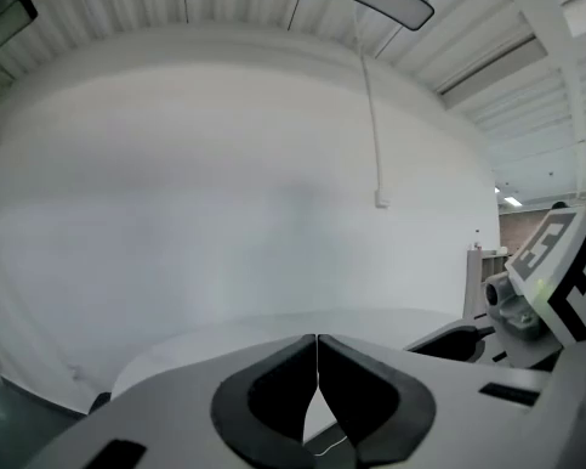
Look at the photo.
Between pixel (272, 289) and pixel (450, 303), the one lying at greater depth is pixel (450, 303).
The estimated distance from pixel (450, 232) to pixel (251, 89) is 1574 mm.
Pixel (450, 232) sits 1057 mm from the camera.
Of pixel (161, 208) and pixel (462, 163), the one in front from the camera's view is pixel (161, 208).
